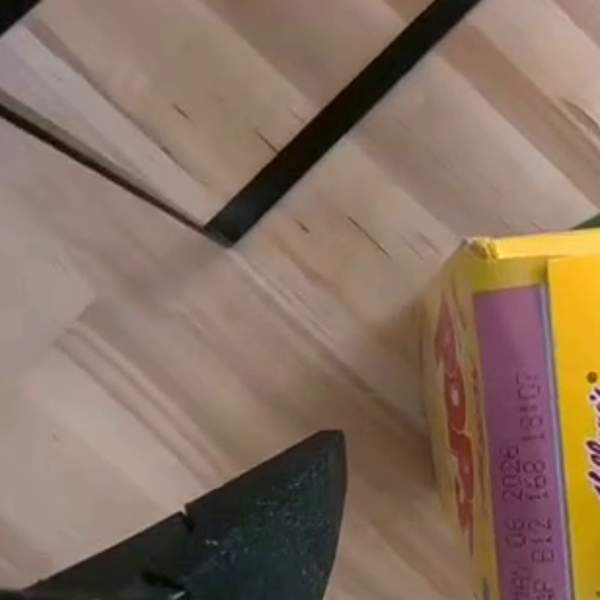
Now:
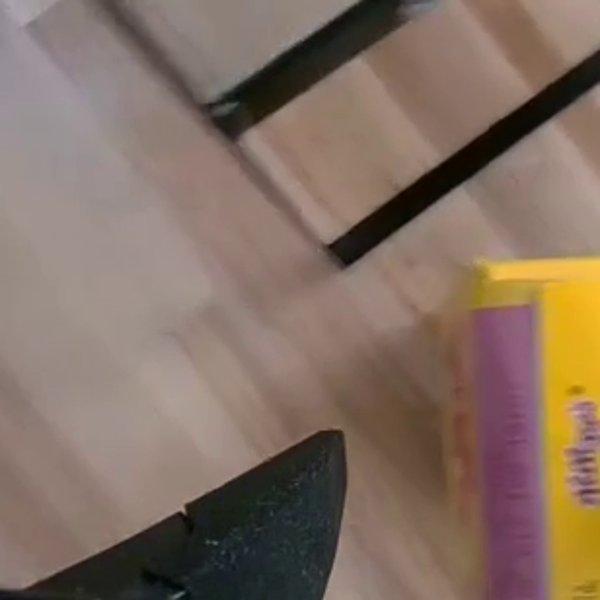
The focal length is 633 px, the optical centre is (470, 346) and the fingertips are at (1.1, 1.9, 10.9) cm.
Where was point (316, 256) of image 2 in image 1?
[198, 237]
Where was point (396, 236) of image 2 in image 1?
[284, 200]
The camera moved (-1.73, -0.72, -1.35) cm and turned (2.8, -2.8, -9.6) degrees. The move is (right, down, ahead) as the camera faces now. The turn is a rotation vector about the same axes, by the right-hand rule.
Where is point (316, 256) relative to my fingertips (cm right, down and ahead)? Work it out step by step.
In image 1: (198, 237)
Lens distortion: small
Without the rotation = (198, 237) rotated by (-2.8, 2.8, 9.6) degrees = (255, 230)
Shift in x = 255 - 316 = -61 px
Pixels from centre = 255 - 470 = -215 px
Depth = (focal length * move right - pixels from centre * move ahead) / shift = (633 * (-1.73) - (-215) * (-1.35)) / (-61) = (-1095.09 - 290.25) / (-61) = -1385.34 / (-61) = 22.7 cm
Right of the camera = (x - centre x) * depth / focal length = (316 - 470) * 22.7 / 633 = -5.5 cm
Down from the camera = (y - centre y) * depth / focal length = (256 - 346) * 22.7 / 633 = -3.2 cm
From the fingertips = (right, down, depth) - fingertips = (-5.5, -3.2, 22.7) - (1.1, 1.9, 10.9) = (-6.6, -5.1, 11.8) cm
Between the fingers? no
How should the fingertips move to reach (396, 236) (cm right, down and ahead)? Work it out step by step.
In image 1: (284, 200)
Lens distortion: small
Without the rotation = (284, 200) rotated by (-2.8, 2.8, 9.6) degrees = (342, 208)
Shift in x = 342 - 396 = -54 px
Pixels from centre = 342 - 470 = -128 px
Depth = (focal length * move right - pixels from centre * move ahead) / shift = (633 * (-1.73) - (-128) * (-1.35)) / (-54) = (-1095.09 - 172.8) / (-54) = -1267.89 / (-54) = 23.5 cm
Right of the camera = (x - centre x) * depth / focal length = (396 - 470) * 23.5 / 633 = -2.7 cm
Down from the camera = (y - centre y) * depth / focal length = (236 - 346) * 23.5 / 633 = -4.1 cm
From the fingertips = (right, down, depth) - fingertips = (-2.7, -4.1, 23.5) - (1.1, 1.9, 10.9) = (-3.8, -6.0, 12.6) cm
Between the fingers? no
